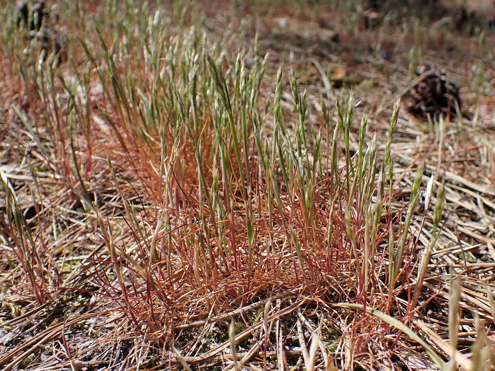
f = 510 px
Of the spot at pixel x=100, y=299 and the spot at pixel x=372, y=131, the one in front from the camera's view is the spot at pixel x=100, y=299.
The dark pine cone located at x=434, y=95 is at a depth of 40 cm.
Between the spot at pixel x=432, y=132 and the spot at pixel x=89, y=243, the one lying at greater depth is the spot at pixel x=432, y=132.
As the crow flies, the spot at pixel x=372, y=131 to the dark pine cone located at x=434, y=95 is 6 cm.
